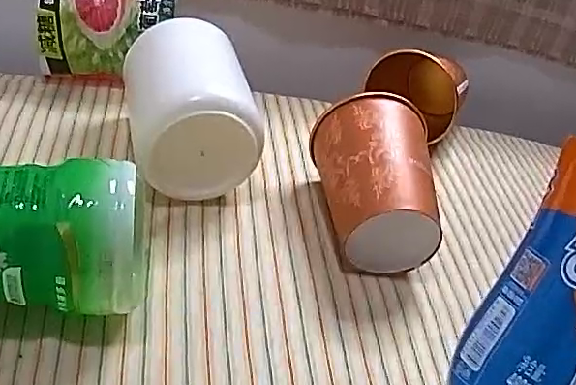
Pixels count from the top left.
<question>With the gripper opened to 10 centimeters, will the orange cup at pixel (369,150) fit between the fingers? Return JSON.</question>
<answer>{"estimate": true}</answer>
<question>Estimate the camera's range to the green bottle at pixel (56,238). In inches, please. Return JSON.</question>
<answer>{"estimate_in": 8.2}</answer>
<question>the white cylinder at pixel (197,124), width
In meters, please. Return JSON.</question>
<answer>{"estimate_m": 0.066}</answer>
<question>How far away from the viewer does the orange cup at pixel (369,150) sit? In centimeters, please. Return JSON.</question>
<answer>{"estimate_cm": 30.7}</answer>
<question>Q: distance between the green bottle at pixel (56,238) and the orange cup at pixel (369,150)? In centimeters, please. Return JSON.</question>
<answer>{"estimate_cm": 16.7}</answer>
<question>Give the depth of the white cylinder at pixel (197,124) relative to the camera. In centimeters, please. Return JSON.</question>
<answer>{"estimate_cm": 28.6}</answer>
